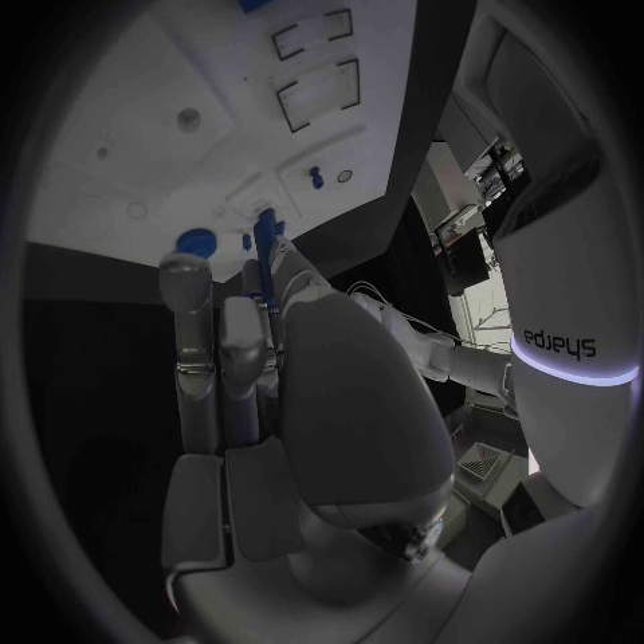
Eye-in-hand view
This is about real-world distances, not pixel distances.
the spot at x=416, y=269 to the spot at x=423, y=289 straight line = 14.8 cm.
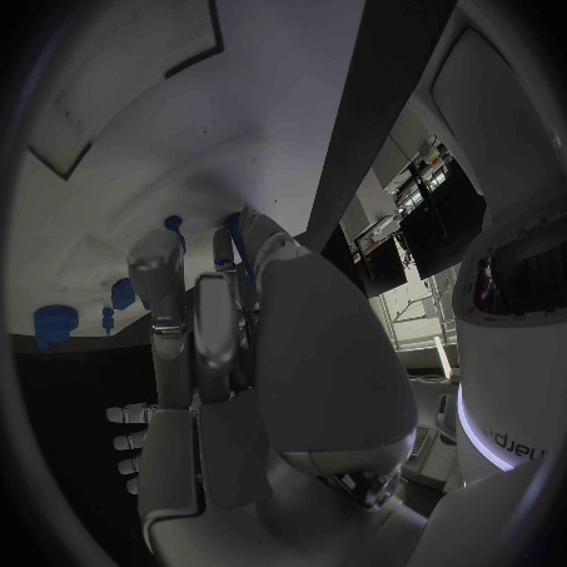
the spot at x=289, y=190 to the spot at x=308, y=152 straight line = 3.7 cm.
